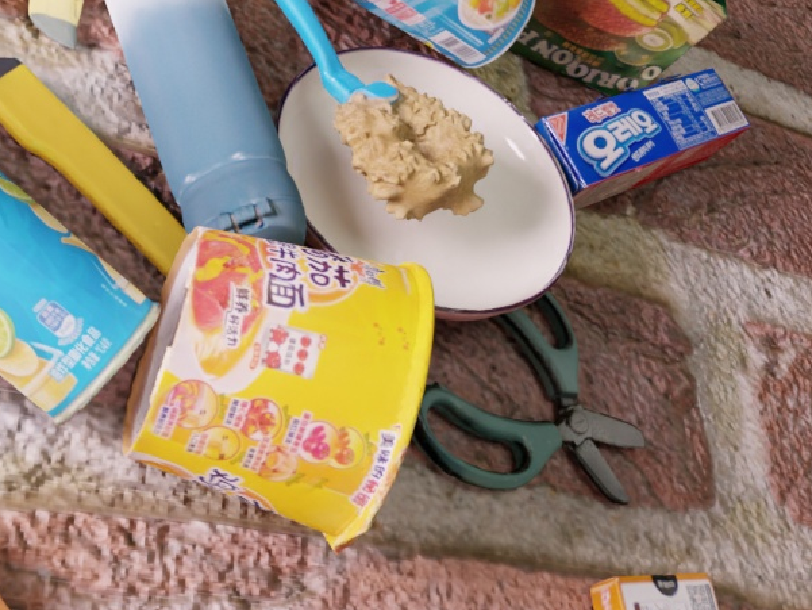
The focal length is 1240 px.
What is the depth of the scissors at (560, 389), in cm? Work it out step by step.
Opposite edges: (413, 439), (645, 439)
Actual size across the line of sight: about 13.7 cm
Apparent size = 645 - 413 = 232 px
Distance from the camera = focal length * actual size / apparent size = 1240 * 13.7 / 232 = 73.2 cm
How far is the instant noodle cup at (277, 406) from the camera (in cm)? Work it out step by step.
Opposite edges: (420, 266), (332, 548)
Actual size across the line of sight: about 13.7 cm
Apparent size = sqrt((420 - 332)^2 + (548 - 266)^2) = 295 px
Distance from the camera = focal length * actual size / apparent size = 1240 * 13.7 / 295 = 57.6 cm
